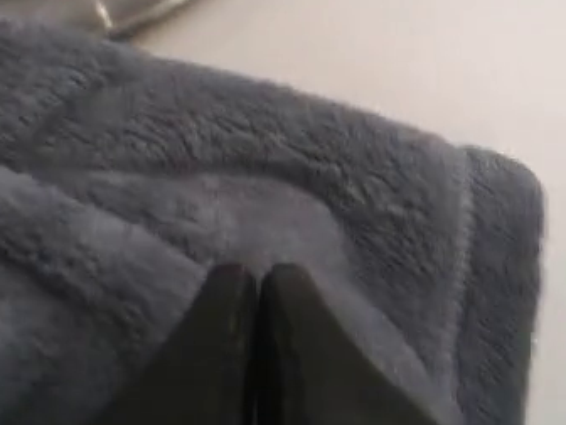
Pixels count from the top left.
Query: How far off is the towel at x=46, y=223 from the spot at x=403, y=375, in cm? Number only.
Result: 8.4
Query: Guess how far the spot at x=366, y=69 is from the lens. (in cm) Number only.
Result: 22.9
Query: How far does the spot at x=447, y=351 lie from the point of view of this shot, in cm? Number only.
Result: 20.9
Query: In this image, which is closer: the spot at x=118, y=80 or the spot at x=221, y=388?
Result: spot at x=221, y=388
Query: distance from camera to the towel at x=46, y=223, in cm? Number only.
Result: 17.5
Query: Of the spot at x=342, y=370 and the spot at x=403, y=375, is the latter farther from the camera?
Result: Yes.
